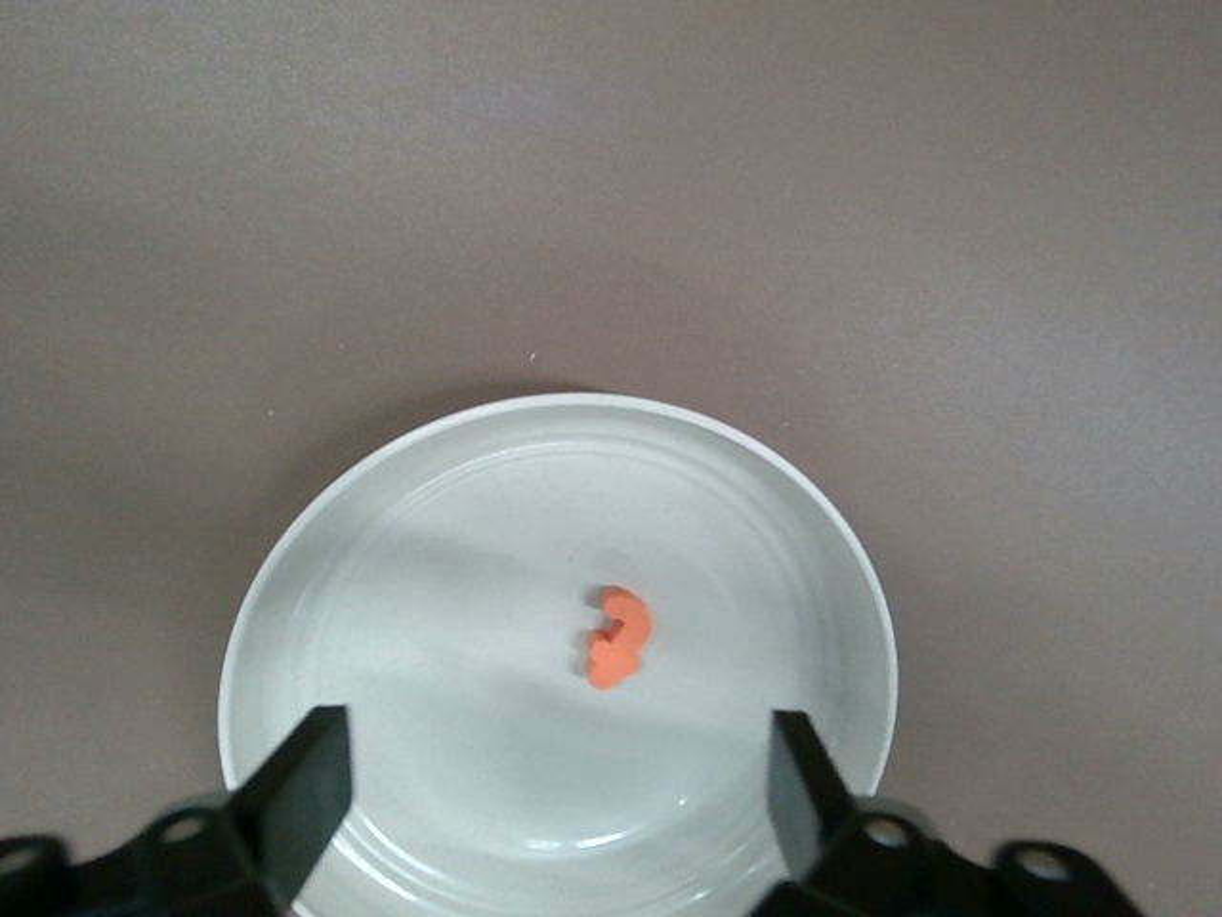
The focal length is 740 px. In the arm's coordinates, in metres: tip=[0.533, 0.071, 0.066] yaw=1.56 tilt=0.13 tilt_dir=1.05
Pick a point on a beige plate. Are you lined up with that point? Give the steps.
Beige plate: pixel (382, 554)
Going straight down, the gripper lands at: (553, 616)
Gap right in the picture ≈ -0.049 m
Gap up in the picture ≈ 0.022 m
Picture right, in the arm's axes = (cos(yaw), sin(yaw)) = (cos(1.56), sin(1.56)) = (0.011, 1.000)
Picture up, in the arm's axes = (-sin(yaw), cos(yaw)) = (-1.000, 0.011)
Move = gap right × picture right + gap up × picture up = -0.049 × (0.011, 1.000) + 0.022 × (-1.000, 0.011) = (-0.023, -0.049) m
Goal = tip + move = (0.533, 0.071) + (-0.023, -0.049) = (0.510, 0.022) m
Distance to move = √((-0.023)² + (-0.049)²) = 0.054 m
Lined up (within 0.02 m)? 0.054 ≥ 0.02, so no
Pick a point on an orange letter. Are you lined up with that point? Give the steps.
Orange letter: pixel (619, 639)
Going straight down, the gripper lands at: (553, 616)
Gap right in the picture ≈ 0.020 m
Gap up in the picture ≈ -0.007 m
Picture right, in the arm's axes = (cos(yaw), sin(yaw)) = (cos(1.56), sin(1.56)) = (0.011, 1.000)
Picture up, in the arm's axes = (-sin(yaw), cos(yaw)) = (-1.000, 0.011)
Move = gap right × picture right + gap up × picture up = 0.020 × (0.011, 1.000) + (-0.007) × (-1.000, 0.011) = (0.007, 0.020) m
Goal = tip + move = (0.533, 0.071) + (0.007, 0.020) = (0.540, 0.091) m
Distance to move = √(0.007² + 0.020²) = 0.021 m
Lined up (within 0.02 m)? 0.021 ≥ 0.02, so no
